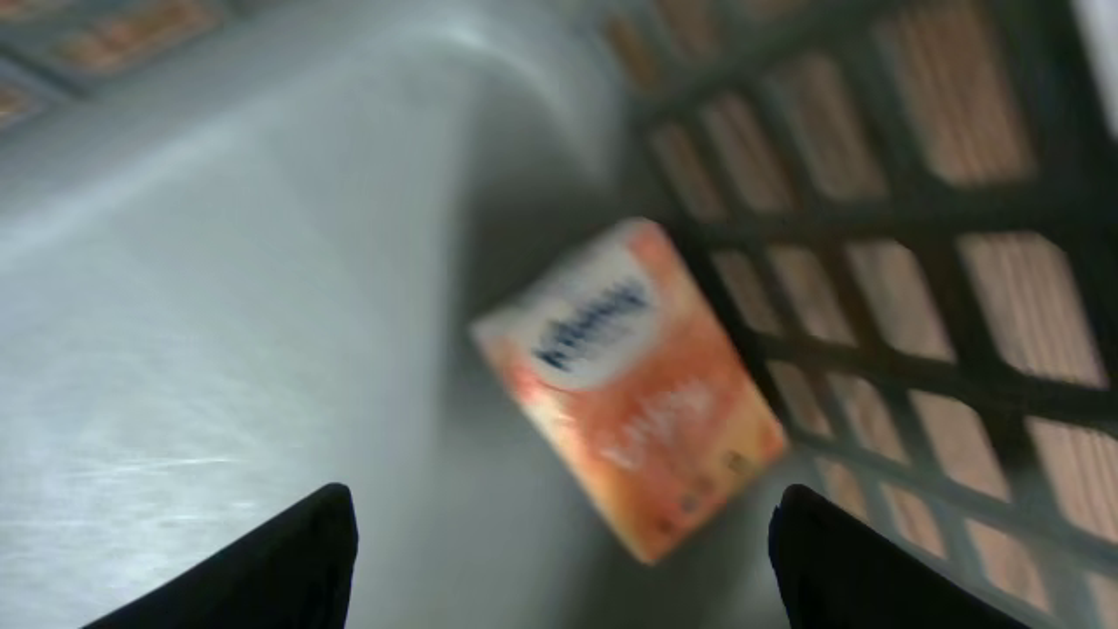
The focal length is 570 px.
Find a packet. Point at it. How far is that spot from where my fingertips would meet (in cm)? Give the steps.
Where the fingertips would meet: pixel (556, 516), depth ≈ 9.5 cm
Packet: pixel (607, 348), depth ≈ 14.2 cm
Forward = object depth − fingertip depth = 14.2 − 9.5 = 4.7 cm
Right of the fingertips ≈ 1.2 cm
Down from the fingertips ≈ -2.6 cm
Straight-line distance = √(forward² + right² + down²) = √(4.7² + 1.2² + (-2.6)²) = 5.5 cm
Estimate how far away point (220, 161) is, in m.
0.134
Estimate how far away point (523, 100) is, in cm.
14.5
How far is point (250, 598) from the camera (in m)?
0.065
